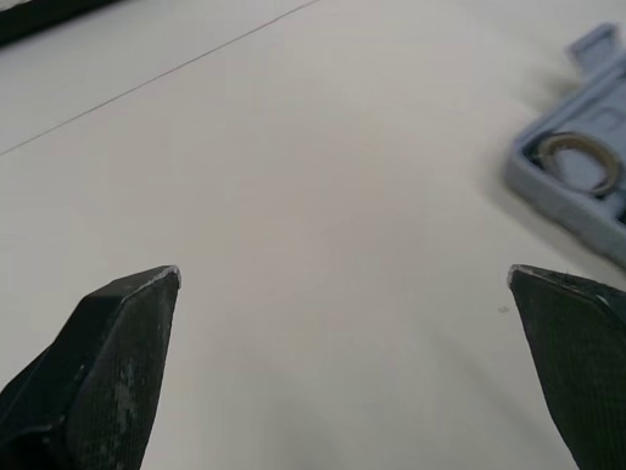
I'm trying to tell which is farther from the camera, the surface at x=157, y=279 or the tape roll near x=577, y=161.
the tape roll near x=577, y=161
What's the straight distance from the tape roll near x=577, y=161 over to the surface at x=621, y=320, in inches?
approximately 8 in
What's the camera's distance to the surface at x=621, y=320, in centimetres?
approximately 7 cm
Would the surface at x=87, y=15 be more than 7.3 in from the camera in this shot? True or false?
true
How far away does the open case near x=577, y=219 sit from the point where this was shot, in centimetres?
approximately 22 cm
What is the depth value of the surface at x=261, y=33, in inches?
approximately 13 in
